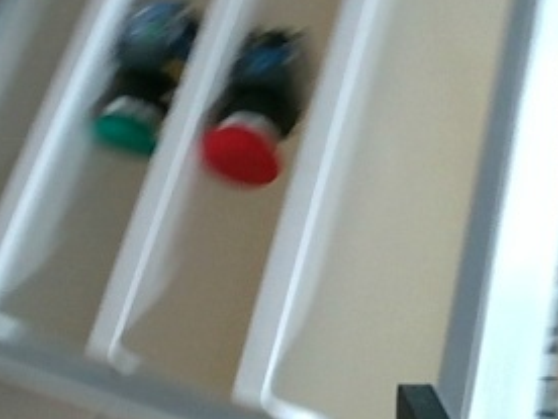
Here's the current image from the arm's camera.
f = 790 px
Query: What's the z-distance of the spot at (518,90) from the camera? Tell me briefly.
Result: 0.301 m.
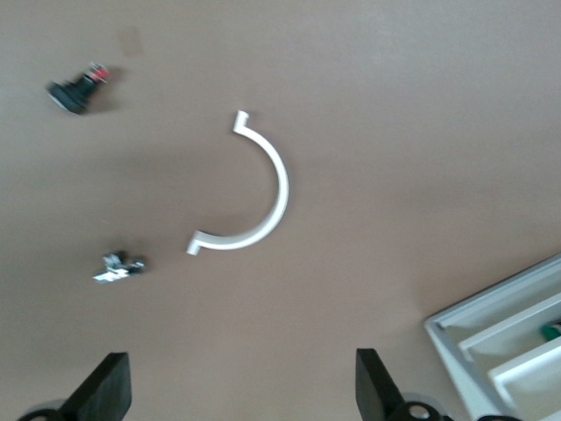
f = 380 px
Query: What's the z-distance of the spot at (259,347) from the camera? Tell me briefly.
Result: 0.569 m.
